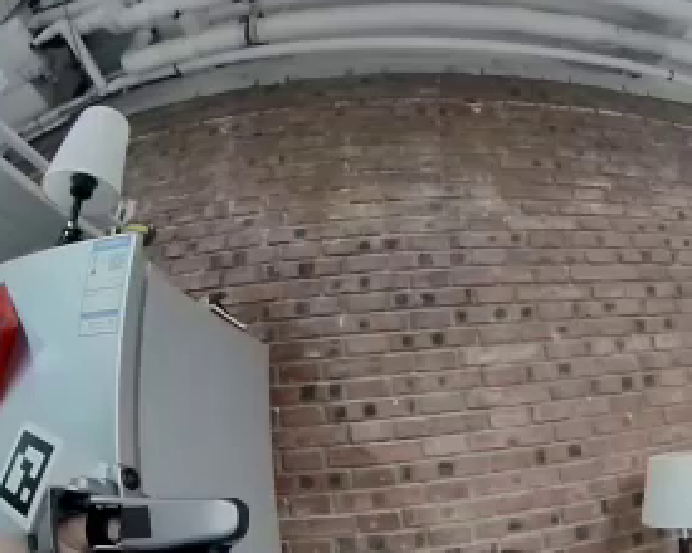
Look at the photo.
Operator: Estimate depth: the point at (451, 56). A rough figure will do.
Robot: Its depth is about 1401 millimeters.
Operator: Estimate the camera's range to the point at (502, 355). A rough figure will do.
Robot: About 967 millimeters from the camera.
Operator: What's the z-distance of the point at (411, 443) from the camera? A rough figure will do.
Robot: Estimated at 927 millimeters.
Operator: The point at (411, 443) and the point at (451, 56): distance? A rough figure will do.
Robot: About 1392 millimeters apart.
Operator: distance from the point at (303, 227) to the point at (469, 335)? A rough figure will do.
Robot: It comes to 608 millimeters.
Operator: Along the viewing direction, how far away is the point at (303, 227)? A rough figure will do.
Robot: Looks like 1250 millimeters.
